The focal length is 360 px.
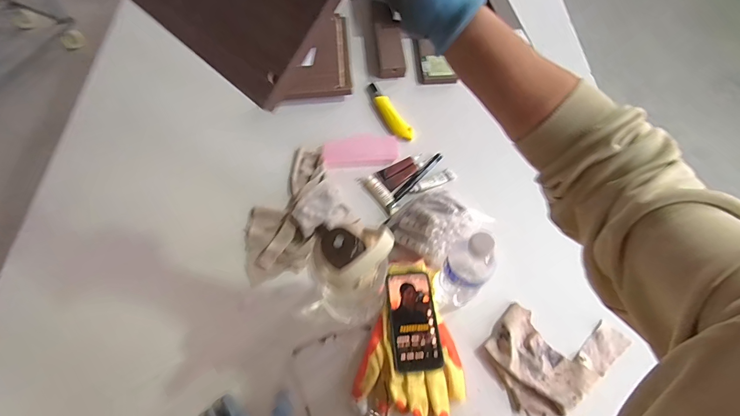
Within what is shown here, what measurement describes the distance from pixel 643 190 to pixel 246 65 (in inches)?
14.49

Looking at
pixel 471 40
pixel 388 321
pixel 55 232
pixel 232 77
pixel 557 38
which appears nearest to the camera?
pixel 471 40

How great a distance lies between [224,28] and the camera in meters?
0.375

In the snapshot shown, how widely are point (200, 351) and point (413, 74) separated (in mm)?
735

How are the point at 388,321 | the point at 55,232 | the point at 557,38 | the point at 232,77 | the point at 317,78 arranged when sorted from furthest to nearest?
1. the point at 557,38
2. the point at 317,78
3. the point at 55,232
4. the point at 388,321
5. the point at 232,77

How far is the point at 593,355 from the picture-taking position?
61.0 centimetres

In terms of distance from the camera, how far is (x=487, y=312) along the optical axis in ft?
2.100

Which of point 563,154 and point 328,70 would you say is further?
point 328,70

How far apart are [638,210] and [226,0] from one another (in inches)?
16.37

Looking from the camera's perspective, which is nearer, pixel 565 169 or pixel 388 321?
pixel 565 169

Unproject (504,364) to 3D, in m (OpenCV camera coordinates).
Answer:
(0.215, 0.250, 0.582)

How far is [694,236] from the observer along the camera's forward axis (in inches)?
9.23

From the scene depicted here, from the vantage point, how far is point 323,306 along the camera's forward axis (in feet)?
1.993

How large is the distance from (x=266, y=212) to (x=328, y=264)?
325 mm

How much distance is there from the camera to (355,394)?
0.570 metres

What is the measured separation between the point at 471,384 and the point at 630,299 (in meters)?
0.373

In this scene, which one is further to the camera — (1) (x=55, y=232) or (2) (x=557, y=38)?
(2) (x=557, y=38)

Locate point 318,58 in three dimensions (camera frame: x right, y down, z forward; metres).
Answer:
(-0.122, -0.358, 0.872)

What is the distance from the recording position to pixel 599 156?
0.998ft

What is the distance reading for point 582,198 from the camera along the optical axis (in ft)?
1.042

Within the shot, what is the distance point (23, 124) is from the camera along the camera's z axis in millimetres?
1825

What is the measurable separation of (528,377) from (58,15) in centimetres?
268.8

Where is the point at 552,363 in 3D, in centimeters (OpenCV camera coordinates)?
(29.8, 25.4, 59.5)
